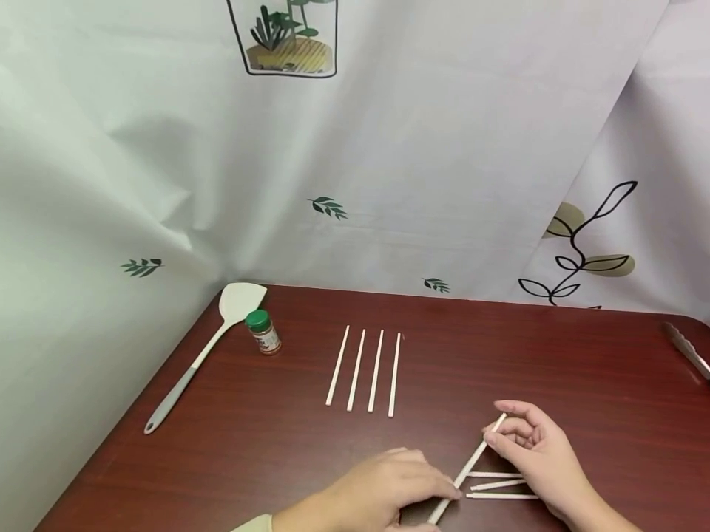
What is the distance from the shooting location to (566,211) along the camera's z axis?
48.5 cm

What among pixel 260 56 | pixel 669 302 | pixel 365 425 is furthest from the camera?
pixel 669 302

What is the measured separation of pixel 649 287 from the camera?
1.843ft

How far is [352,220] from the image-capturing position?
585 mm

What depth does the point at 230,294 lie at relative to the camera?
727mm

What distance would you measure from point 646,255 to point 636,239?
4.5 cm

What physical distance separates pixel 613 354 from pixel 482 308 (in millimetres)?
254

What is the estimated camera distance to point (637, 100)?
361mm

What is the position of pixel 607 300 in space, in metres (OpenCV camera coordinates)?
(0.501, 0.075, 0.619)

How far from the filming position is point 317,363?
608 millimetres

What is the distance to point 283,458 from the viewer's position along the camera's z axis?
49.1 centimetres

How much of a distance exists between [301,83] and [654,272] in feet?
2.12

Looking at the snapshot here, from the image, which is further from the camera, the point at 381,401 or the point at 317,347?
the point at 317,347

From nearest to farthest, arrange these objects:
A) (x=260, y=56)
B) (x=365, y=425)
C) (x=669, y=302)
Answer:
(x=260, y=56), (x=365, y=425), (x=669, y=302)

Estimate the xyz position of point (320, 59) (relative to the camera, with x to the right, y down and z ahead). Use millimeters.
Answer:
(-39, -265, 402)

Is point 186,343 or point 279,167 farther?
point 186,343

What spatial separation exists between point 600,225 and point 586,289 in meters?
0.18

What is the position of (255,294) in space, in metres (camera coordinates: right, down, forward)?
(-0.200, 0.064, 0.722)

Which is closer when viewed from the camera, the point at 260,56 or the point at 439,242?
the point at 260,56

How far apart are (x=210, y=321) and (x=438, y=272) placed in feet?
1.50

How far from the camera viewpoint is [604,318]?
0.64 meters

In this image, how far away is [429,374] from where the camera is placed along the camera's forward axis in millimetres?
570

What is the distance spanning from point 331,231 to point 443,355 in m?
0.32
